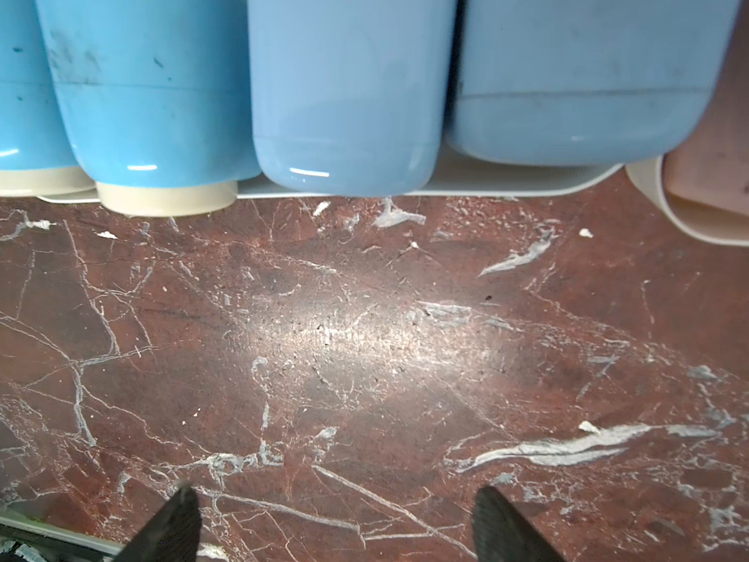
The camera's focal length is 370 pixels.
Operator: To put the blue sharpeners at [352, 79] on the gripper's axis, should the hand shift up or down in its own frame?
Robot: The gripper should go up.
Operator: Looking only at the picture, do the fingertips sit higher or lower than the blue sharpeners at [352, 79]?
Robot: The fingertips are lower in the picture.
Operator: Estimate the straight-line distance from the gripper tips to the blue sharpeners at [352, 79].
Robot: The blue sharpeners at [352, 79] is 10.2cm away.
